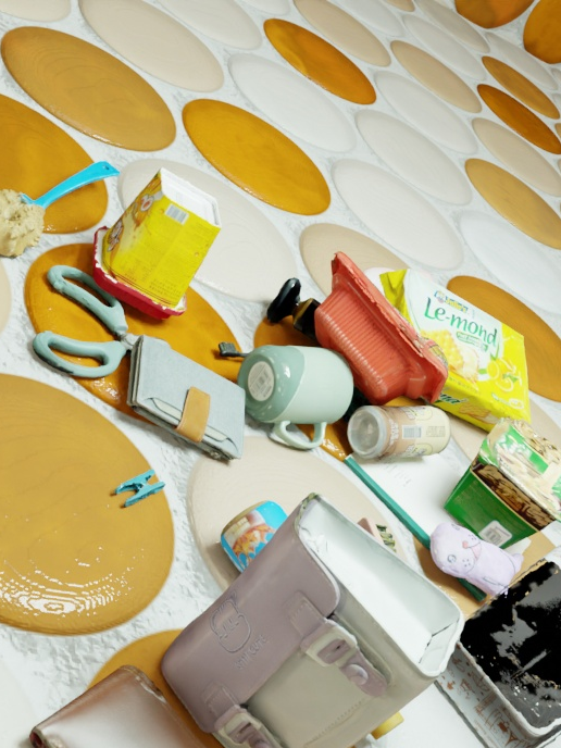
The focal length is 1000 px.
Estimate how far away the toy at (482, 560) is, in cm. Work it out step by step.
Endpoints: (430, 535), (515, 575)
Physical size: about 9.9 cm
Size in the image = sqrt((515 - 430)^2 + (575 - 535)^2) = 94 px
Distance from the camera = focal length * physical size / size in the image = 1000 * 9.9 / 94 = 105.3 cm
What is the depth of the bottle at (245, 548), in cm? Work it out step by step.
Endpoints: (236, 514), (402, 720)
Physical size: about 22.9 cm
Size in the image = sqrt((402 - 236)^2 + (720 - 514)^2) = 265 px
Distance from the camera = focal length * physical size / size in the image = 1000 * 22.9 / 265 = 86.4 cm
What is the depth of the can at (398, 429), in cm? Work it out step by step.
Endpoints: (346, 433), (450, 433)
Physical size: about 11.7 cm
Size in the image = 450 - 346 = 104 px
Distance from the camera = focal length * physical size / size in the image = 1000 * 11.7 / 104 = 112.5 cm
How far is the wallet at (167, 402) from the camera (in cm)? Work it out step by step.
Endpoints: (130, 365), (244, 431)
Physical size: about 13.1 cm
Size in the image = sqrt((244 - 130)^2 + (431 - 365)^2) = 132 px
Distance from the camera = focal length * physical size / size in the image = 1000 * 13.1 / 132 = 99.2 cm
